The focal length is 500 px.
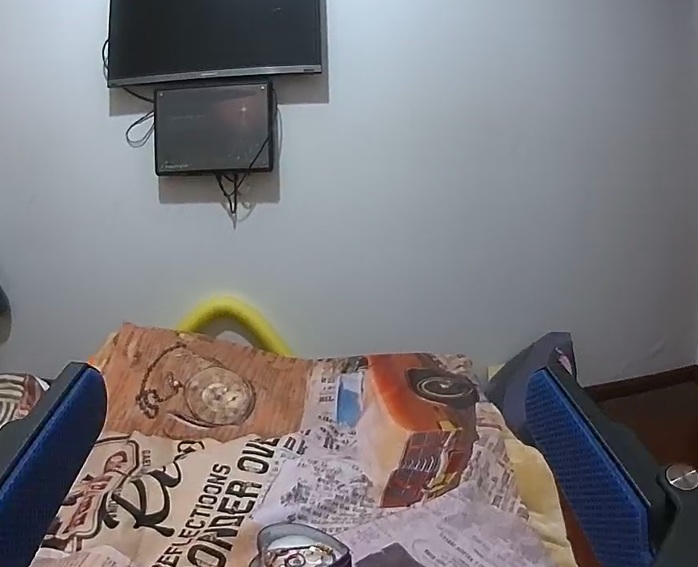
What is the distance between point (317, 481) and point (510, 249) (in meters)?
1.317

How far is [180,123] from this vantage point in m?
1.465

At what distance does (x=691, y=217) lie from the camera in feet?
5.734

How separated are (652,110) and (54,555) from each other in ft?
7.154

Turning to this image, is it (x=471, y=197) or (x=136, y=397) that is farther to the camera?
(x=471, y=197)

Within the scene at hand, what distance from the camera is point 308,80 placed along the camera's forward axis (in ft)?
5.027

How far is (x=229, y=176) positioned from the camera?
158.3 centimetres

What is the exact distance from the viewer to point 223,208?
5.271 ft

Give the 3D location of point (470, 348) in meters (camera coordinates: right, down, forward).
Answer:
(0.444, 0.241, 1.780)

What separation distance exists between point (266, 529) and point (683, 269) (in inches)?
80.12

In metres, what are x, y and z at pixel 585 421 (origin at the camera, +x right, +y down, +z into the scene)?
(0.055, 0.033, 0.103)

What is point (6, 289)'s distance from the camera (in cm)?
160.1

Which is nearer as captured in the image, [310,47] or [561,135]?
[310,47]

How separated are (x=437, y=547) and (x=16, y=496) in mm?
495

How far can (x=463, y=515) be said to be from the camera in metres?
0.543

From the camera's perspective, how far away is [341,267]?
1.678m

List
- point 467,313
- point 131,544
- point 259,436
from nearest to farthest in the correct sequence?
point 131,544
point 259,436
point 467,313

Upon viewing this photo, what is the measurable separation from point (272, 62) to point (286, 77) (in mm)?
87

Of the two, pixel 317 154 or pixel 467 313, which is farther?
pixel 467 313

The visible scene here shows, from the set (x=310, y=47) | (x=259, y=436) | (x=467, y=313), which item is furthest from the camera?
(x=467, y=313)

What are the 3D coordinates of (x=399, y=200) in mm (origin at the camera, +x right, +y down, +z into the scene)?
(169, -273, 1640)

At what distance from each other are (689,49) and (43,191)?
2.669 metres

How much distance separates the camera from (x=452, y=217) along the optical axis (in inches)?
65.57
